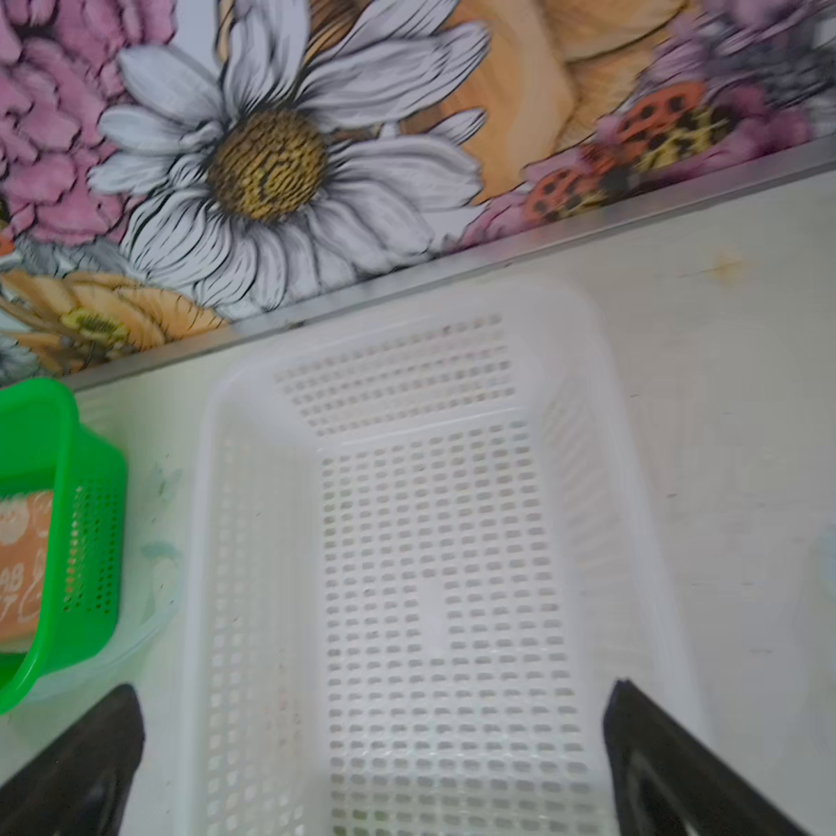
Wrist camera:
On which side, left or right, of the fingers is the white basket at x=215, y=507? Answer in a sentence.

Horizontally, the white basket at x=215, y=507 is offset from the gripper to the left.

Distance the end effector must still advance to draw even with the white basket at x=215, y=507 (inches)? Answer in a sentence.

The forward offset of the white basket at x=215, y=507 from the gripper's fingertips along the gripper's pointing direction is 8.1in.

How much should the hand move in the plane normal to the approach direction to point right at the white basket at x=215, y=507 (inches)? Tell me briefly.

You'd move 4.1in left and 3.7in down.

